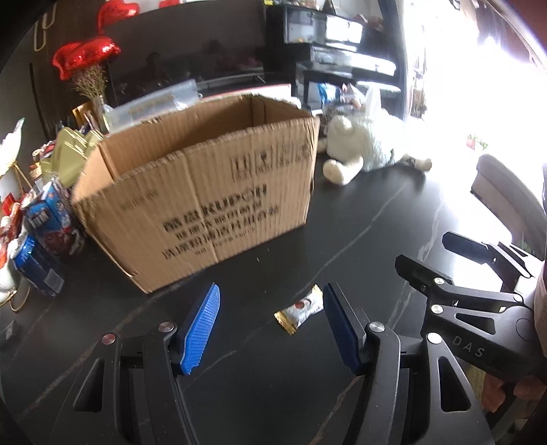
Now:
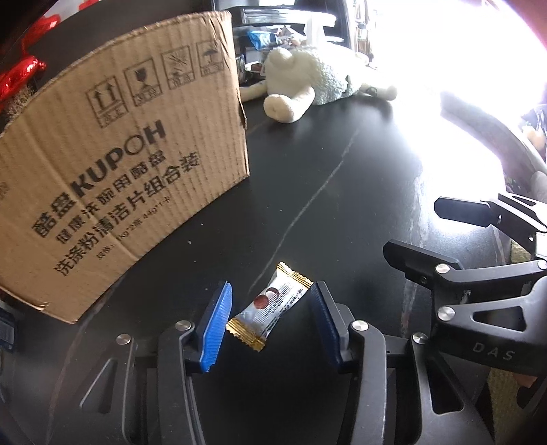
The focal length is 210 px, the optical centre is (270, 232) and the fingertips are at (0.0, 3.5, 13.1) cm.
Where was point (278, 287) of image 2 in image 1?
[311, 300]
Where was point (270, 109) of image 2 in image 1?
[327, 172]
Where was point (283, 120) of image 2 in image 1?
[335, 182]
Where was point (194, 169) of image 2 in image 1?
[274, 215]
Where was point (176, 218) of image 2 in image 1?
[253, 242]
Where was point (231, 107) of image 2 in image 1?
[307, 181]
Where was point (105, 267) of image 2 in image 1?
[195, 261]
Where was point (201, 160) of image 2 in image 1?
[280, 210]
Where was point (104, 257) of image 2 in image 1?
[199, 255]
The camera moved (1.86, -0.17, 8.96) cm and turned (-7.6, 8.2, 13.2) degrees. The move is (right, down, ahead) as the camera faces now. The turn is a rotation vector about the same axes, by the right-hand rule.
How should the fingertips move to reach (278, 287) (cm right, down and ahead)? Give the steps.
In image 1: (311, 300)
Lens distortion: too large to triangulate
Estimated depth: about 12.8 cm
Right of the camera = (x - centre x) * depth / focal length = (278 - 270) * 12.8 / 210 = 0.5 cm
Down from the camera = (y - centre y) * depth / focal length = (287 - 232) * 12.8 / 210 = 3.4 cm
Offset = (right, down, depth) - fingertips = (0.5, 3.4, 12.8) - (0.0, 3.5, 13.1) = (0.5, -0.1, -0.3) cm
Between the fingers? yes
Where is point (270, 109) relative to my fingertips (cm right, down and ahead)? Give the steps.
In image 1: (327, 172)
Lens distortion: too large to triangulate
Estimated depth: about 23.6 cm
Right of the camera: about 0.0 cm
Down from the camera: about -15.7 cm
Offset = (right, down, depth) - fingertips = (0.0, -15.7, 23.6) - (0.0, 3.5, 13.1) = (0.0, -19.2, 10.5) cm
Between the fingers? no
